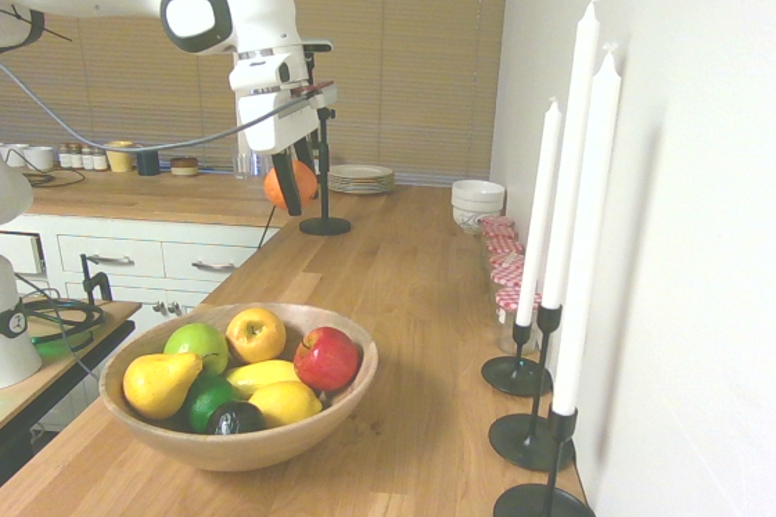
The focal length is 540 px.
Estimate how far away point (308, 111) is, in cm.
79.7
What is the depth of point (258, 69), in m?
0.656
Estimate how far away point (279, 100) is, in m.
0.689
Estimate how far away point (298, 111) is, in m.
0.758
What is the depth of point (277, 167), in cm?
72.6
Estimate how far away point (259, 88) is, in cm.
65.5
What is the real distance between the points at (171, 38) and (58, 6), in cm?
18.6
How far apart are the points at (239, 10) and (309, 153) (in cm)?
21.6
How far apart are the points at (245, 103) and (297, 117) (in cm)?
10.3
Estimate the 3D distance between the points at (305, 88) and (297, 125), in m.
0.077
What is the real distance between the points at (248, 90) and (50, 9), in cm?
33.8
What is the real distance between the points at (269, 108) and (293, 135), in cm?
7.9
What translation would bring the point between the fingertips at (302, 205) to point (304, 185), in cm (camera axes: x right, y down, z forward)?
-0.2, -3.3, 2.1
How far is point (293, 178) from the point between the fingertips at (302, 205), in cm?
6.7
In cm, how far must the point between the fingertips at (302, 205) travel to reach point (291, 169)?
7.5
